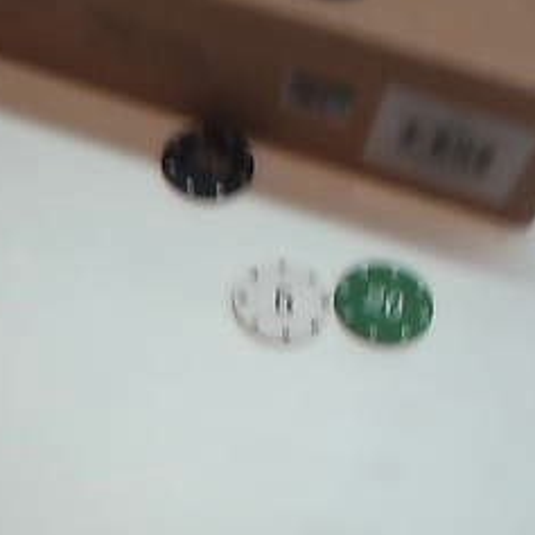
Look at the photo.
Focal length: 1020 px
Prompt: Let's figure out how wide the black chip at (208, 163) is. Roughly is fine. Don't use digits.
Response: four centimetres

